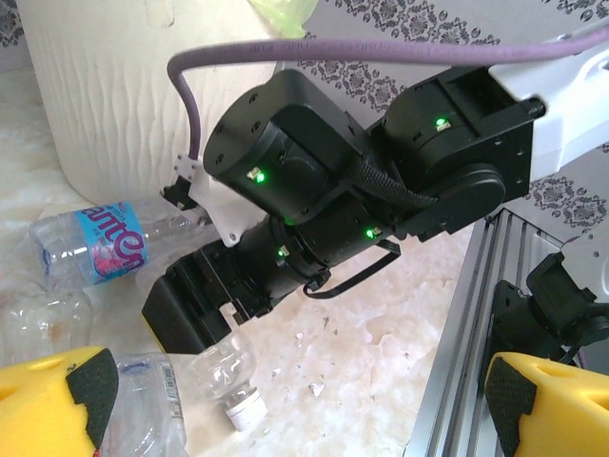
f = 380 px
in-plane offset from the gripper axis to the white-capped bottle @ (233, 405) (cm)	left: 6, down: 20
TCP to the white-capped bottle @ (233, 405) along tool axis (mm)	150
